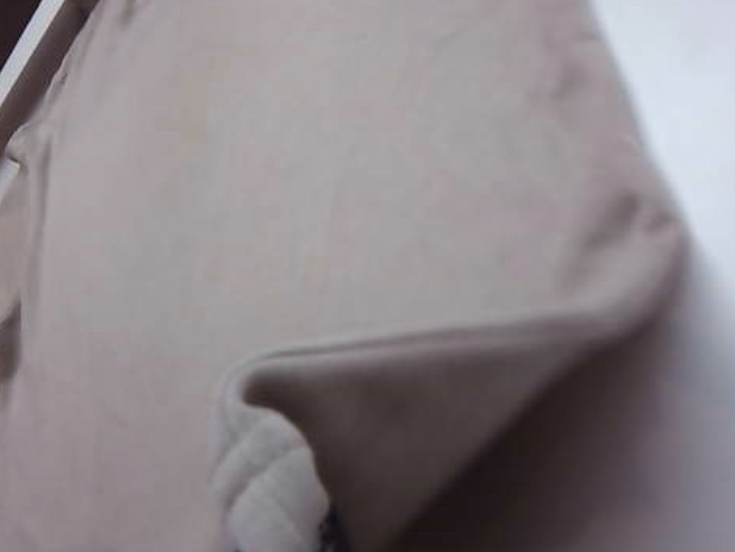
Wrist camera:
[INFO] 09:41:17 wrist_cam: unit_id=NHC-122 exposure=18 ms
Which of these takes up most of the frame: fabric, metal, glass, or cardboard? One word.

Fabric

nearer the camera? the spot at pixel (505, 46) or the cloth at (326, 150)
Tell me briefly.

The spot at pixel (505, 46), by the look of it.

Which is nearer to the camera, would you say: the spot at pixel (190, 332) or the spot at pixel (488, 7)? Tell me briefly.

The closer one is the spot at pixel (488, 7).

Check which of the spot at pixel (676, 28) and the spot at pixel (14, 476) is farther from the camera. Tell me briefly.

Looks like the spot at pixel (14, 476).

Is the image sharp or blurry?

It's blurry, with soft edges and little fine detail visible.

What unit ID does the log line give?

The unit ID in the log is NHC-122.

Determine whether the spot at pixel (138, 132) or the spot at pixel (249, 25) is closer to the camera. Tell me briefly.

Going with the spot at pixel (249, 25).

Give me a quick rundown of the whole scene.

A large piece of pale pinkish-beige fabric fills most of the view, with a fold near the bottom. A whitish ridged object sits at the bottom by the fold, and there's a bright pale surface on the right. The top left corner is dark with a light strip across it.

